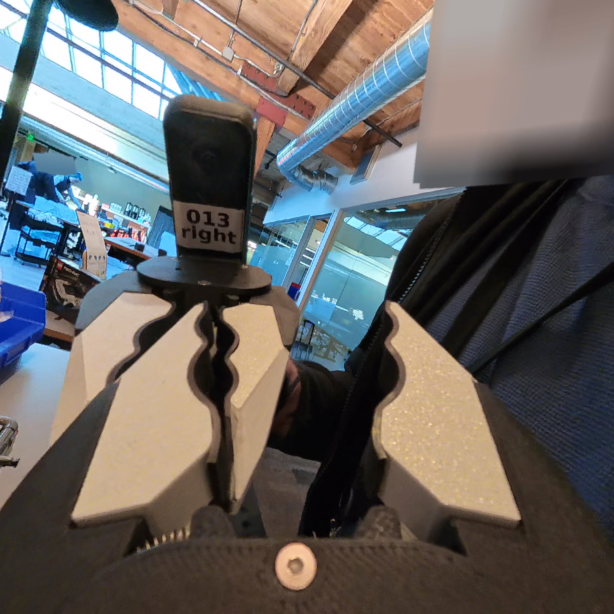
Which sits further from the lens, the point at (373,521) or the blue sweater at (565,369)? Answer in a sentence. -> Of the blue sweater at (565,369) and the point at (373,521), the one farther from the camera is the blue sweater at (565,369).
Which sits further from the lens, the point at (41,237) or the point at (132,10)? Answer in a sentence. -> Of the point at (132,10) and the point at (41,237), the one farther from the camera is the point at (41,237).
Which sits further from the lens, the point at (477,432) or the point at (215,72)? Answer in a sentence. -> Of the point at (215,72) and the point at (477,432), the one farther from the camera is the point at (215,72).
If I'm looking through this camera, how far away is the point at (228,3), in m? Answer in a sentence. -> The scene depth at the point at (228,3) is 3.44 metres.
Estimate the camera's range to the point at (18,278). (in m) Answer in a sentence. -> Seen from the camera, the point at (18,278) lies at a depth of 3.29 metres.
